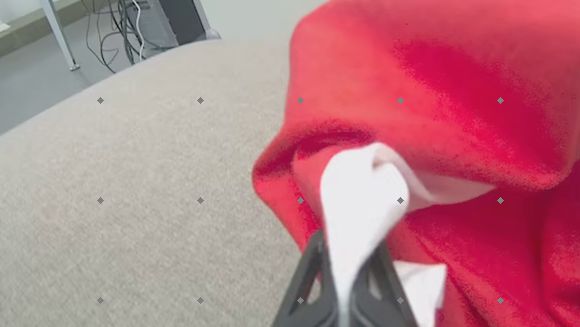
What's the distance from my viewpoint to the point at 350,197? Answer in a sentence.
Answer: From the viewpoint of this photo, the point at 350,197 is 9.0 centimeters away.
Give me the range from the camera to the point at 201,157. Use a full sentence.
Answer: The camera's distance to the point at 201,157 comes out to 32.1 centimeters.
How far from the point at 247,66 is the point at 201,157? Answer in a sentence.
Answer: In the real scene, the point at 201,157 and the point at 247,66 are separated by 16.9 centimeters, point to point.
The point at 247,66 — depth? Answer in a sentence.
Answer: The point at 247,66 lies at roughly 46.4 centimeters from the camera.
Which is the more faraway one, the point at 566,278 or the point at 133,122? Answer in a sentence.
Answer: Between the point at 566,278 and the point at 133,122, the greater distance from the camera belongs to the point at 133,122.
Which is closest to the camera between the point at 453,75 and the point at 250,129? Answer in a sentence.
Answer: When the point at 453,75 and the point at 250,129 are compared by distance to the camera, the closer is the point at 453,75.
